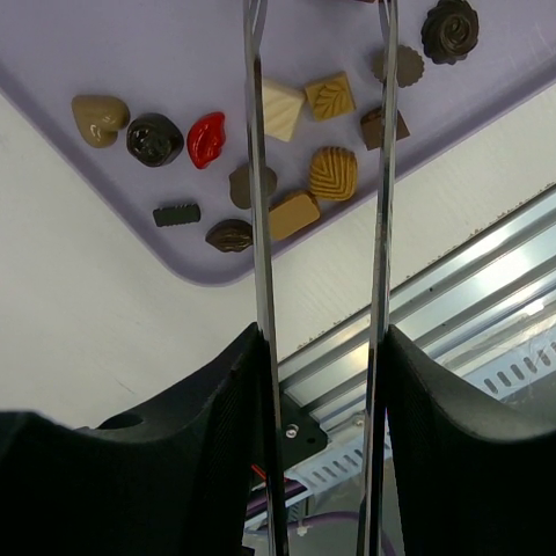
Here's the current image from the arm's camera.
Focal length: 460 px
Query: Assuming the gripper stays put, which way should the tray at pixel (167,57) be moved to align with it? Answer left or right. Answer in JSON.
Result: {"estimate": "right"}
Query: From the chocolate at pixel (451,26) to the tray at pixel (167,57): what is the 3D move in camera-relative left/right, up/down and forward/back? (Unit: cm) Use signs: + is right and up and forward. Answer in JSON.
Result: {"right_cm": -14, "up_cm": 0, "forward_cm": 2}
